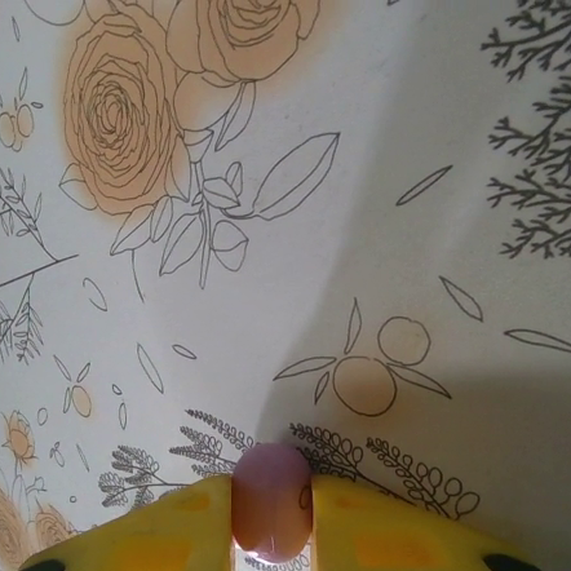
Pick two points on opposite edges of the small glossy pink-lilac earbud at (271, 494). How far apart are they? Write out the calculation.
Actual size ≈ 2.0 cm
Opposite edges: (271, 443), (271, 561)
Size in the image = 561 − 443 = 118 px
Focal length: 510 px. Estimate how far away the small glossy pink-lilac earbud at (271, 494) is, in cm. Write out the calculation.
Distance from the camera = focal length × actual size / size in the image = 510 × 2.0 / 118 = 8.6 cm
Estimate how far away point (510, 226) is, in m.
0.07
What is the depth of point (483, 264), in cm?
6.9
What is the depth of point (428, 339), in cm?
7.6
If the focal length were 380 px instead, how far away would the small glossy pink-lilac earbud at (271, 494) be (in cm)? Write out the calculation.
Distance from the camera = focal length × actual size / size in the image = 380 × 2.0 / 118 = 6.4 cm
